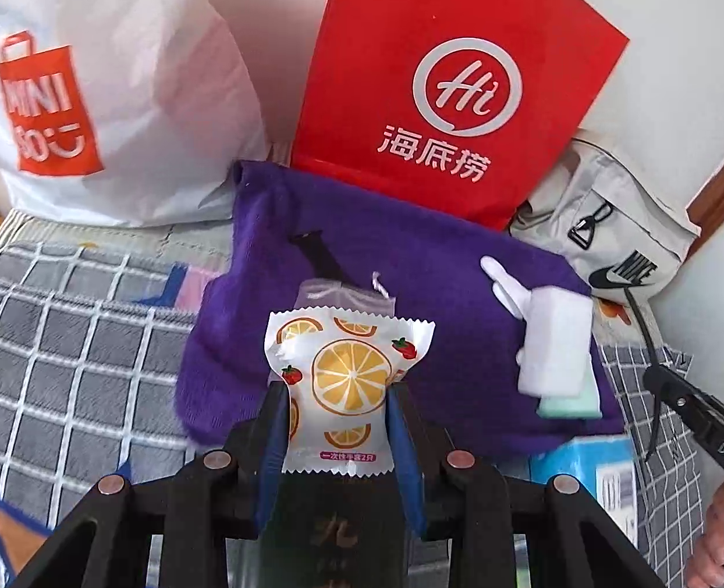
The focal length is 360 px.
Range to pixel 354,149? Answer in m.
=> Close to 0.278 m.
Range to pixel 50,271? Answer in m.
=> Close to 0.195 m.
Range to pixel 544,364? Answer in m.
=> Close to 0.234 m.
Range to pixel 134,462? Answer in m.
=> Close to 0.160 m.
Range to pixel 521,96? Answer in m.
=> Close to 0.228 m.
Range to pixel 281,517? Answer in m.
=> Close to 0.127 m.
